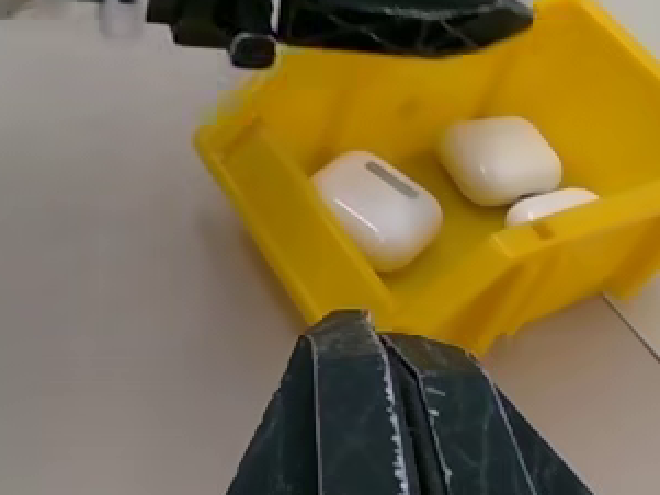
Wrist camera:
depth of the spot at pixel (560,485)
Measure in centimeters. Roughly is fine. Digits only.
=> 7
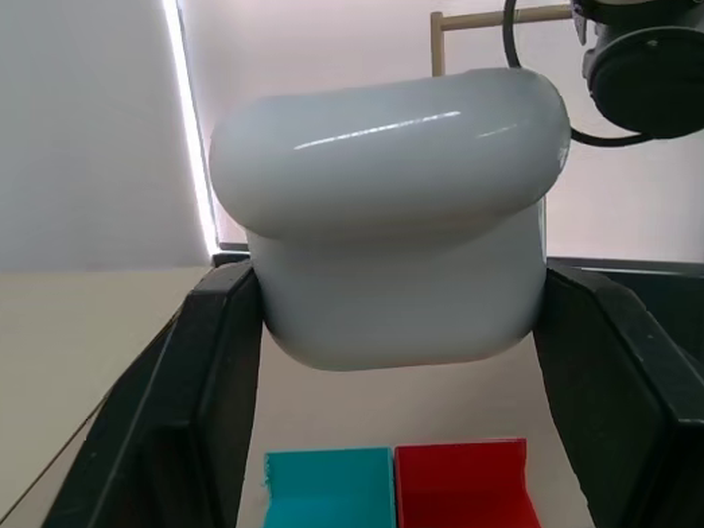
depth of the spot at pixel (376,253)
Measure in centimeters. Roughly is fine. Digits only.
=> 8
